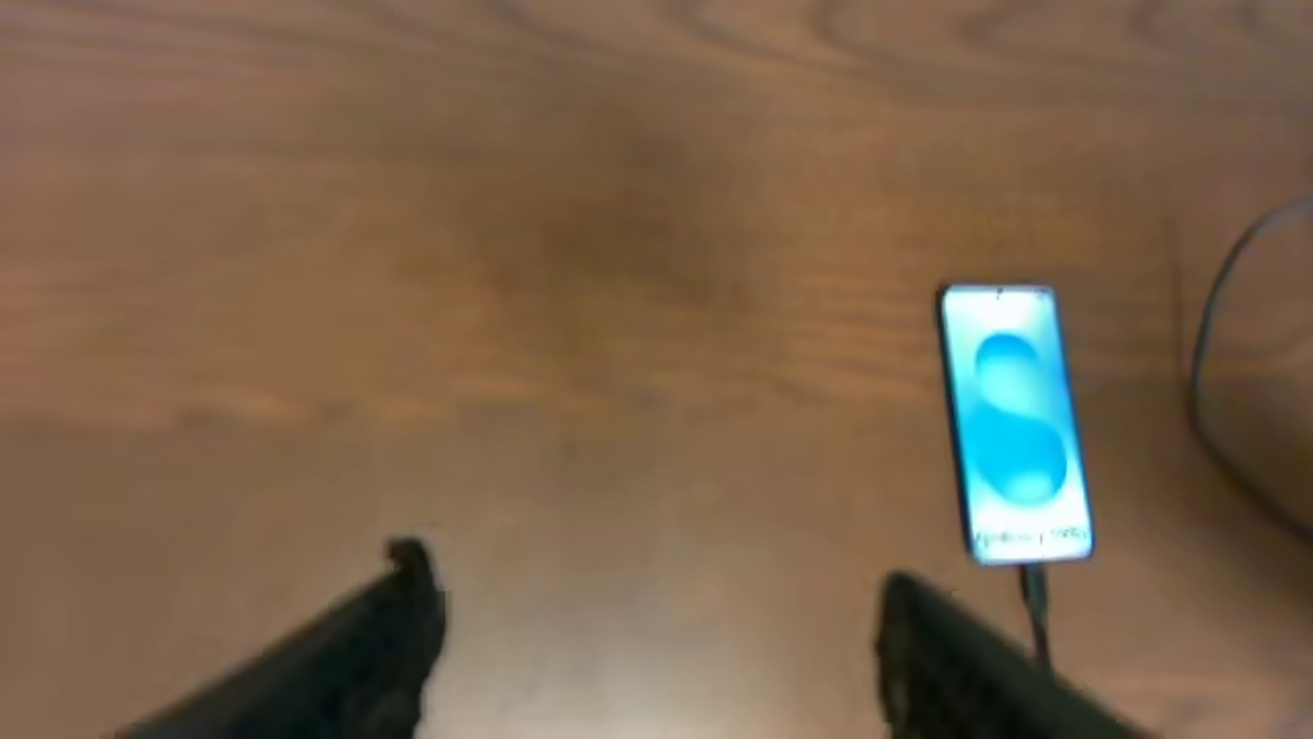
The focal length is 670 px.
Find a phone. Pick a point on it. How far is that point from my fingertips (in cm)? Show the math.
Where the fingertips would meet: at (655, 606), depth ≈ 9.5 cm
Phone: at (1028, 522), depth ≈ 37.1 cm
Forward = object depth − fingertip depth = 37.1 − 9.5 = 27.6 cm
Right of the fingertips ≈ 20.6 cm
Down from the fingertips ≈ 5.1 cm
Distance = √(forward² + right² + down²) = √(27.6² + 20.6² + 5.1²) = 34.8 cm
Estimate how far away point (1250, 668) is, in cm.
37.8
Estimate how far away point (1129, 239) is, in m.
0.43
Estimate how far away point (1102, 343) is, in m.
0.41
